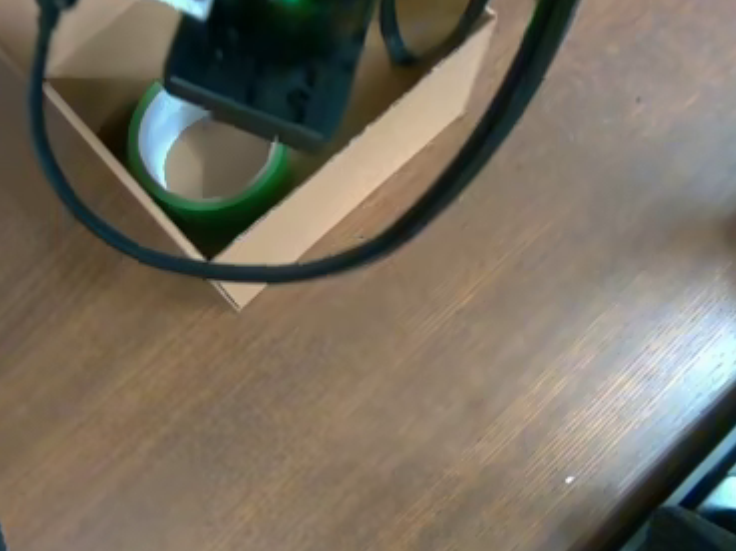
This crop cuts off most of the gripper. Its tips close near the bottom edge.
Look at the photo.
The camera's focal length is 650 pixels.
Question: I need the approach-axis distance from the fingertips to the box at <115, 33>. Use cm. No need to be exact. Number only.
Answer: 29

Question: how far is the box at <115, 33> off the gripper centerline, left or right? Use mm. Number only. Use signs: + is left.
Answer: 112

